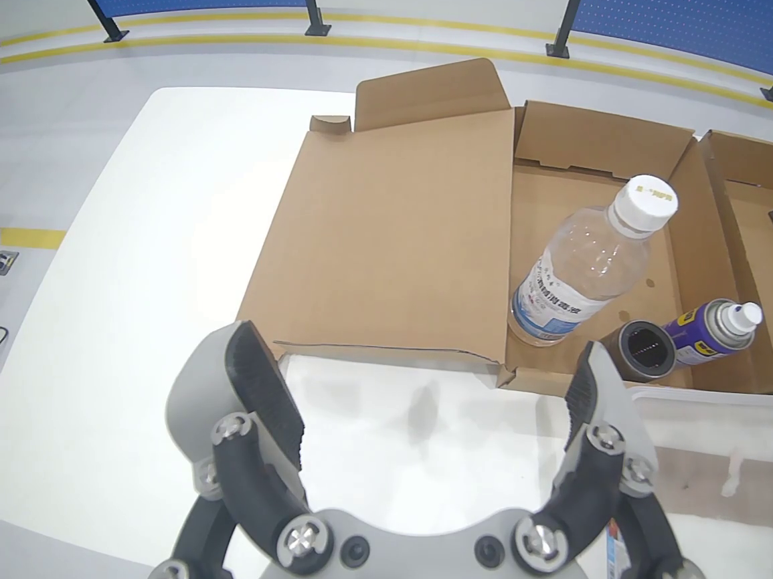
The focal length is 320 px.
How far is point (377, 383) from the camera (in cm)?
31.3
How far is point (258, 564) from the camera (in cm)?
25.6
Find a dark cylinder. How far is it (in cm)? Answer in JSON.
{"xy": [643, 352], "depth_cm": 27.2}
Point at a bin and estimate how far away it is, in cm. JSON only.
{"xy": [735, 426], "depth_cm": 30.1}
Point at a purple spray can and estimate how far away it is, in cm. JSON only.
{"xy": [709, 332], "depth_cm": 23.9}
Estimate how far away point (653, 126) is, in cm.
35.2
